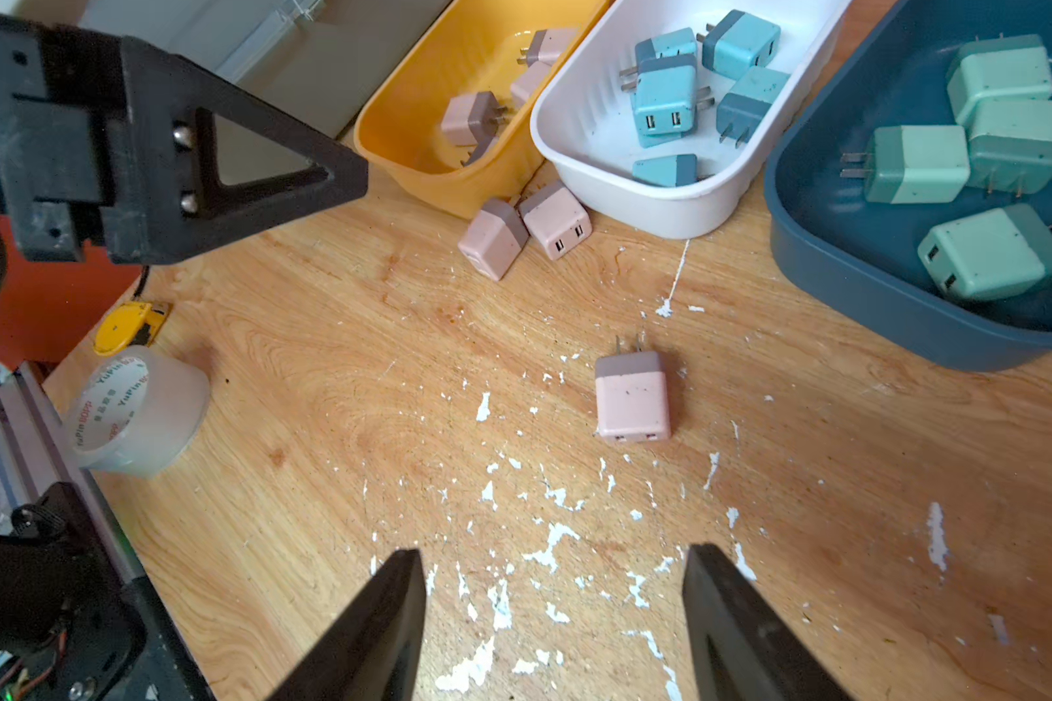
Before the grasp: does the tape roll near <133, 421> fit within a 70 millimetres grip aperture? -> No.
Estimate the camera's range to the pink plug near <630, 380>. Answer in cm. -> 25.9 centimetres.
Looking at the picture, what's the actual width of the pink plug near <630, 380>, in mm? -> 40 millimetres.
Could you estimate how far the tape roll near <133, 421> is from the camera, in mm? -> 342 millimetres.
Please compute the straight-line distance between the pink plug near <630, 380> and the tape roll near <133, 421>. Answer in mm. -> 383 millimetres.
